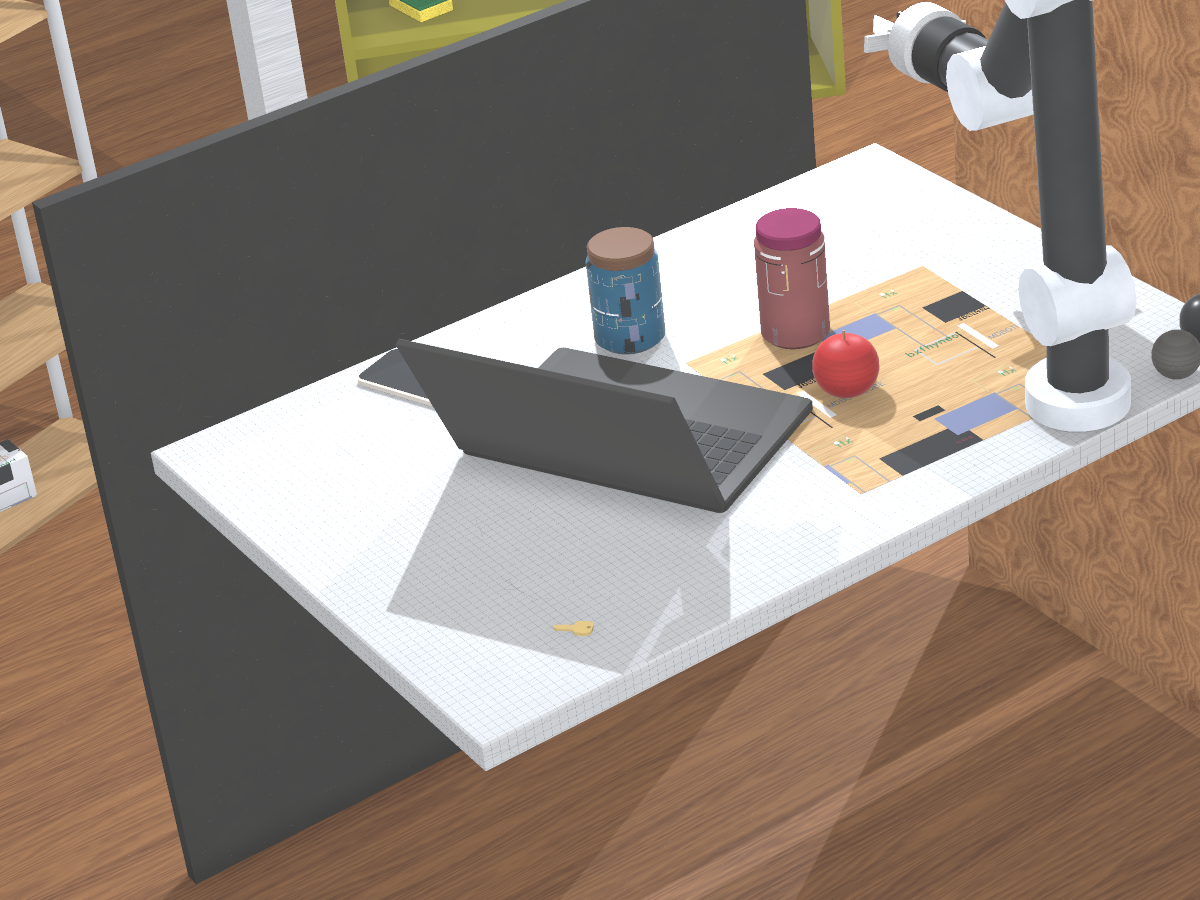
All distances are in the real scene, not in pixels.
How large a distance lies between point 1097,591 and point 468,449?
1047mm

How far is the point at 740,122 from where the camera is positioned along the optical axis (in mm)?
3476

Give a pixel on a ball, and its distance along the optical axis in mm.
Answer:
(1176,354), 2902 mm

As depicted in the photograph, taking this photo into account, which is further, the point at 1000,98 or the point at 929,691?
the point at 929,691

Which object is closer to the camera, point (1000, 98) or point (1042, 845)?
point (1000, 98)

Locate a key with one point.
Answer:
(577, 628)

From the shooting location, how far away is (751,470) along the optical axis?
9.353 feet

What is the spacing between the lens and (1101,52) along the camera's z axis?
322.0cm

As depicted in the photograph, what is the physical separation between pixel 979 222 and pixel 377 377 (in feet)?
2.31

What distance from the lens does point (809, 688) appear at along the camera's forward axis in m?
3.68

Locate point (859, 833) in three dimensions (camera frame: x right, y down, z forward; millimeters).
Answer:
(308, 454, 3436)

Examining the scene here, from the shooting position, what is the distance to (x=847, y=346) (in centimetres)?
293.2

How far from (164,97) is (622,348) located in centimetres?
245.2

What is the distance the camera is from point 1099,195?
9.096 feet

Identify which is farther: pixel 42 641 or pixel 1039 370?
pixel 42 641

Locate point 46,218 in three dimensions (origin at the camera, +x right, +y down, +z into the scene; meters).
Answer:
(-0.569, -0.238, 2.983)

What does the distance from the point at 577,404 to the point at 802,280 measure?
37.4cm

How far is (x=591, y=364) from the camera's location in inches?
119.95

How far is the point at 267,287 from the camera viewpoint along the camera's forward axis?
3.18 meters
